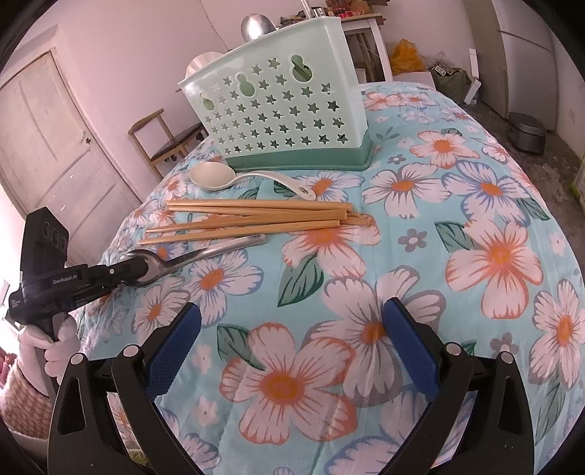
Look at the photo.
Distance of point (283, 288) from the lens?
131 millimeters.
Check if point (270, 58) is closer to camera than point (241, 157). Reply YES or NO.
YES.
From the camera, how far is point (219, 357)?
112 millimeters.
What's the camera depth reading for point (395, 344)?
85 millimeters.
